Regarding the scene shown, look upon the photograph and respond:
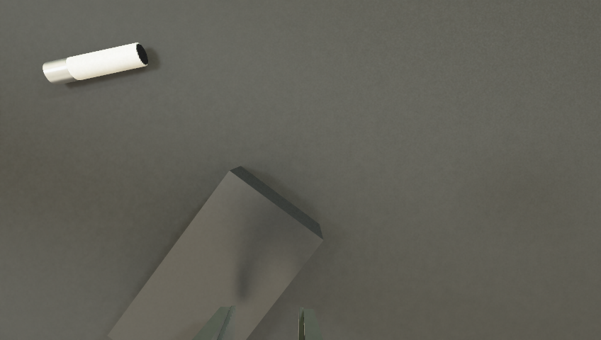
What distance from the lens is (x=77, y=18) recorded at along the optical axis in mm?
148

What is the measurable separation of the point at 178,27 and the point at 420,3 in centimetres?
11.8

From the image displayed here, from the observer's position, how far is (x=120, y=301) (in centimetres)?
16.0

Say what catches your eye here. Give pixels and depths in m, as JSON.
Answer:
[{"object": "block", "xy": [224, 263], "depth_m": 0.132}, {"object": "battery", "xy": [96, 64], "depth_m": 0.140}]

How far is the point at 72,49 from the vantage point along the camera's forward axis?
149 millimetres

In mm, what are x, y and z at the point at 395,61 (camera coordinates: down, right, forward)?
(-53, 46, 151)

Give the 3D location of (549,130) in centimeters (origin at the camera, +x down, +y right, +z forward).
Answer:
(-2.0, 12.5, 15.4)

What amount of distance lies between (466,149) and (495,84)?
0.03 meters

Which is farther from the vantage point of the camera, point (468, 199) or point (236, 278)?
point (468, 199)

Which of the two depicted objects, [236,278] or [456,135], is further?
[456,135]

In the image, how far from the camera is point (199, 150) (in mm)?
154

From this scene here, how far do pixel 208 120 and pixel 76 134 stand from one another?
66 millimetres

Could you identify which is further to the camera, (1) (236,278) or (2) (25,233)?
(2) (25,233)

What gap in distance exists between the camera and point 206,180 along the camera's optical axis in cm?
15.5

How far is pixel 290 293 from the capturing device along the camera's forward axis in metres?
0.16

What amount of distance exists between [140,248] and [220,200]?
0.06m

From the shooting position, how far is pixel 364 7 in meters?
0.15

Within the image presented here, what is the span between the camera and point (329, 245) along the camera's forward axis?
159 mm
